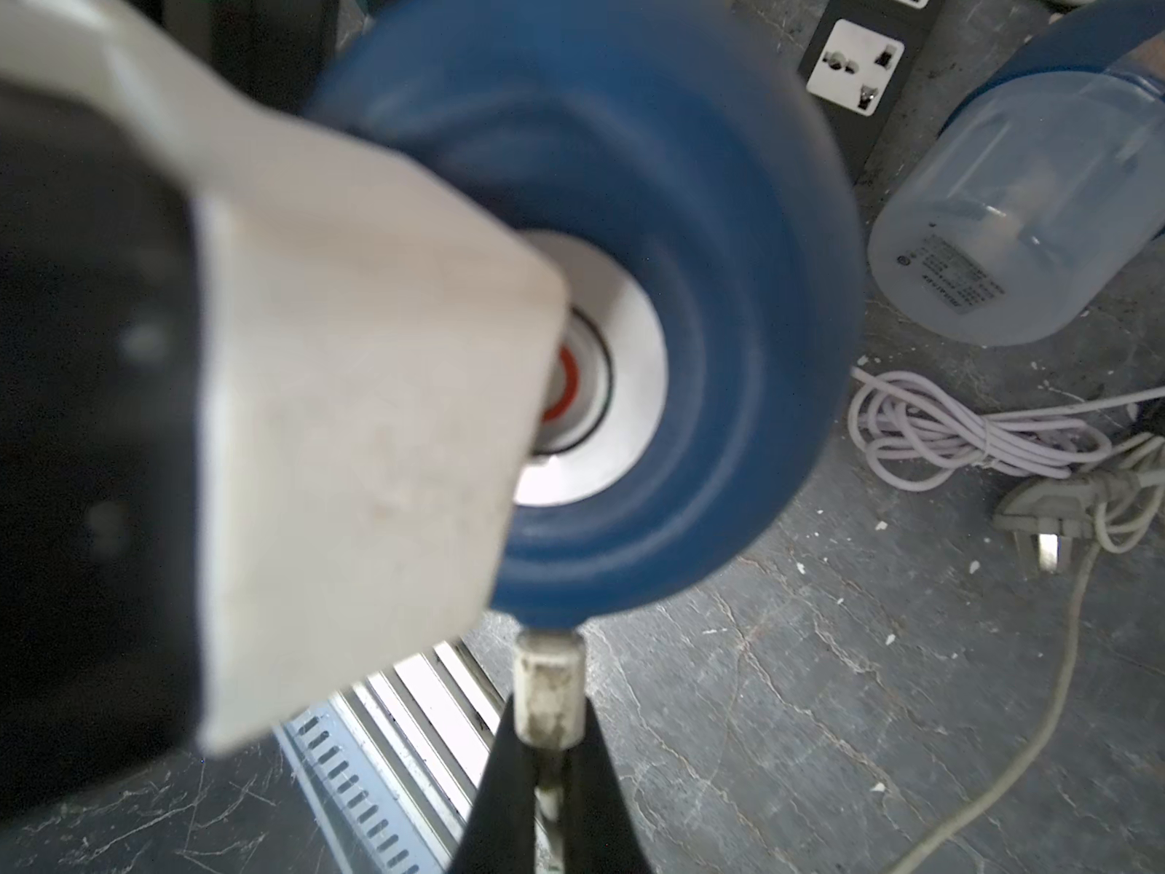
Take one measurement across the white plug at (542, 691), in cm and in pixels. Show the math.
Physical size ~ 1.1 cm
Opposite edges: (512, 691), (585, 691)
Size in pixels = 585 - 512 = 73 px
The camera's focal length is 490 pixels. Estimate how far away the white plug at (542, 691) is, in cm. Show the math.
Depth = focal length * physical size / size in pixels = 490 * 1.1 / 73 = 7.4 cm
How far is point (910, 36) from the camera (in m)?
0.233
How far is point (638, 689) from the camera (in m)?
0.293
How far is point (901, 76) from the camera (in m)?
0.234
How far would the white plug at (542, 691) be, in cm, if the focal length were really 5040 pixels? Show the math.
Depth = focal length * physical size / size in pixels = 5040 * 1.1 / 73 = 75.9 cm
